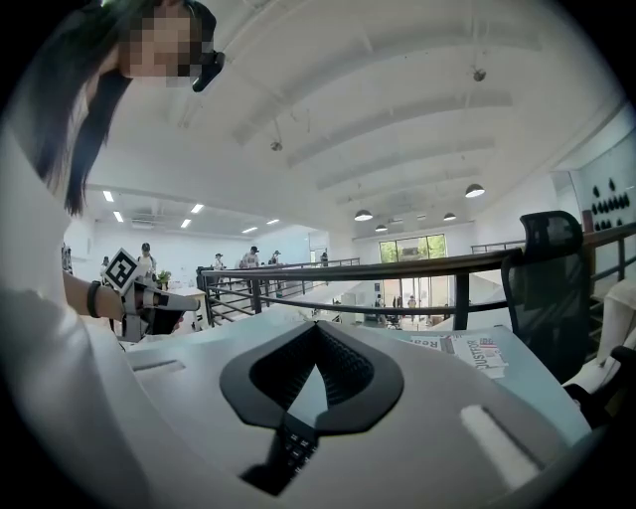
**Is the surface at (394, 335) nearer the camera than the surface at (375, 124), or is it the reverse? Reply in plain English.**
The surface at (394, 335), by the look of it.

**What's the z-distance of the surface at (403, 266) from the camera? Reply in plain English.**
Depth: 0.61 m.

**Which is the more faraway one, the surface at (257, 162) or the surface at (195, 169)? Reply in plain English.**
My answer is the surface at (257, 162).

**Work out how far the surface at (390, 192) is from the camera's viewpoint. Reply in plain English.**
4.54 m or so.

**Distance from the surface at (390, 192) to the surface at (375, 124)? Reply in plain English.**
Just about 2.47 m.

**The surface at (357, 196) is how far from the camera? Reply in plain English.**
4.93 m, roughly.

